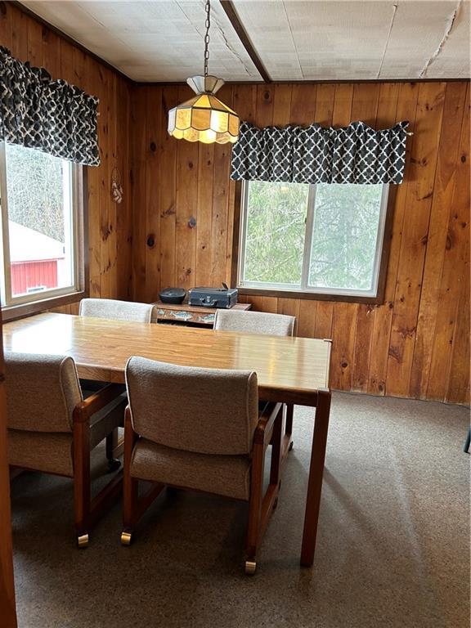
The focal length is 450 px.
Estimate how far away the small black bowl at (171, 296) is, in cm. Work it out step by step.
Edge pixels: (158, 295), (186, 295)
Real size ≈ 22.6 cm
Apparent size = 186 - 158 = 28 px
Distance from the camera = focal length * real size / apparent size = 450 * 22.6 / 28 = 363.2 cm
